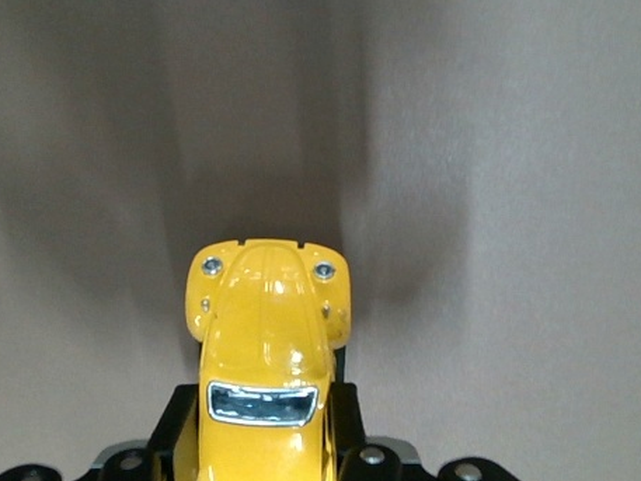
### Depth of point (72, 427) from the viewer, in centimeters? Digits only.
18.6

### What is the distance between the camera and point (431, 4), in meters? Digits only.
0.136

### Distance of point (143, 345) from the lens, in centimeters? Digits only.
17.4

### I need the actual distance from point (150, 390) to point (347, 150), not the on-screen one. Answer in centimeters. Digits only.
10.2

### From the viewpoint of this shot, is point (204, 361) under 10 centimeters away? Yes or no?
No.

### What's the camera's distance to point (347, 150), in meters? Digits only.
0.151

